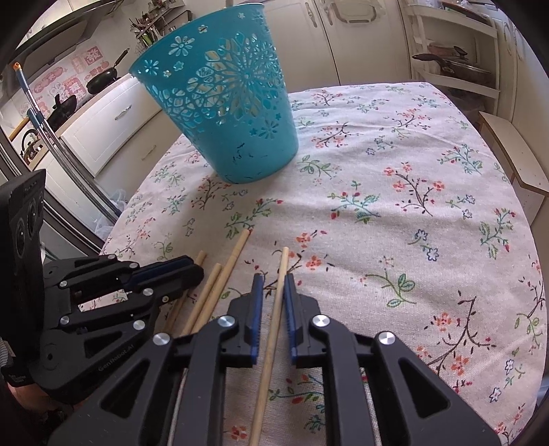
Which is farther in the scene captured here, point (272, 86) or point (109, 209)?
point (109, 209)

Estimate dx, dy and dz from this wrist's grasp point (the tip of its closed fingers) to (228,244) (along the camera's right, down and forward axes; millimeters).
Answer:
(-38, -25, 38)

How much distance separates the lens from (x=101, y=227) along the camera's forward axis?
69.4 centimetres

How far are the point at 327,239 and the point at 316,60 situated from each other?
1.03 metres

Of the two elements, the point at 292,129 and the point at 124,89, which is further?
the point at 124,89

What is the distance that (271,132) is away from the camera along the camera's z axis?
0.565 feet

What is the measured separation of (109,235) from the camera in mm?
259

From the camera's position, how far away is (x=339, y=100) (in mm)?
253

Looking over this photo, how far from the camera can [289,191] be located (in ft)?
0.59

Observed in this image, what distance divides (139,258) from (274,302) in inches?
6.63

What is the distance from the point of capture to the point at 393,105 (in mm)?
208

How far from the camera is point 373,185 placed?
15.2 centimetres

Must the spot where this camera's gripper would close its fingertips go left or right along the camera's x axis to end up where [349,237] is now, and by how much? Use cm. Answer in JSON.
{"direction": "right", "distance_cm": 4.8}

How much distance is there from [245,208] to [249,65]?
0.398ft

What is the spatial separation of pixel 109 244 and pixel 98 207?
43.4 centimetres

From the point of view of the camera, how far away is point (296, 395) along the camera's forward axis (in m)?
0.09

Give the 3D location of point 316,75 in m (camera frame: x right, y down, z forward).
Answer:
(0.205, -0.762, 0.827)

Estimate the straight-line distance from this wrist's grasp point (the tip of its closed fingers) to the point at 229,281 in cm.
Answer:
3.8

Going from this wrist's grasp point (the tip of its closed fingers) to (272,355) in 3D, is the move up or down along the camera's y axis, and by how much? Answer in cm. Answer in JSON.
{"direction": "down", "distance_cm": 3.4}

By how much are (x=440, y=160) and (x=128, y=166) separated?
1.35 m

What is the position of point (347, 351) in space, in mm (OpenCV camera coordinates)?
(25, 42, 60)

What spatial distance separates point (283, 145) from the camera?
18.9 centimetres

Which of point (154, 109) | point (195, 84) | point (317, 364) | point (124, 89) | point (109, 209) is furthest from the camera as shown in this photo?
point (154, 109)

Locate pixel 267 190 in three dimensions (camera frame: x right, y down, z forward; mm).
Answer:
(-7, -36, 190)

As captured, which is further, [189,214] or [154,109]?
[154,109]

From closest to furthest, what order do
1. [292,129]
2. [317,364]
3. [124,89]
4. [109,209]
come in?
[317,364] < [292,129] < [109,209] < [124,89]

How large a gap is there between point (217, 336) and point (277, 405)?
61mm
